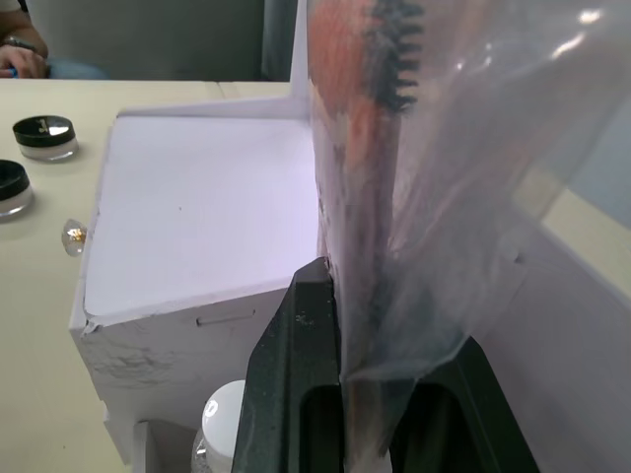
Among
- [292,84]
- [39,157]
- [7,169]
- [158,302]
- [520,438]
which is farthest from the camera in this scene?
[39,157]

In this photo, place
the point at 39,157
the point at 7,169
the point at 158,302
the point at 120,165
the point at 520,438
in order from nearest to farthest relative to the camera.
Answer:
the point at 520,438, the point at 158,302, the point at 120,165, the point at 7,169, the point at 39,157

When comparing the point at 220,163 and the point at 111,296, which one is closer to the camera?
the point at 111,296

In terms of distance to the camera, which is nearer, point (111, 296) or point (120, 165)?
point (111, 296)

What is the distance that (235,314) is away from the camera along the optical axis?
0.128m

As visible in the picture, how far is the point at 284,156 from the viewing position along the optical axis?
0.213m

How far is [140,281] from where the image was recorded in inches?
5.09

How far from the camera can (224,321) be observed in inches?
5.06

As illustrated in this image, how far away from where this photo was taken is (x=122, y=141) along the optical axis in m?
0.205

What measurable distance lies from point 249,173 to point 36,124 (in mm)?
331

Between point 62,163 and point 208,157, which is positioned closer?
point 208,157

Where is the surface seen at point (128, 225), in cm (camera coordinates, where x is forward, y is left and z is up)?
(15.3, 7.5, 0.3)

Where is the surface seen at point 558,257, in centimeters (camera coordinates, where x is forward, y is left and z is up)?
(16.1, -10.2, -1.1)

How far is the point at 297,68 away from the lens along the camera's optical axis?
0.812ft

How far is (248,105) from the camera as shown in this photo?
0.826 feet

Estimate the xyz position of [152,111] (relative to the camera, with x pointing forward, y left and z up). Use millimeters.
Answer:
(232, 99, 73)

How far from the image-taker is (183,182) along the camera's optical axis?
0.597 feet

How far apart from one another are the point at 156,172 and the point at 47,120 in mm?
310

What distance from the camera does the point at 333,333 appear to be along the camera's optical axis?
6.4 centimetres

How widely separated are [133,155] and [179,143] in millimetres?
26

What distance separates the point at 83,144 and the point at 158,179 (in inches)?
12.13
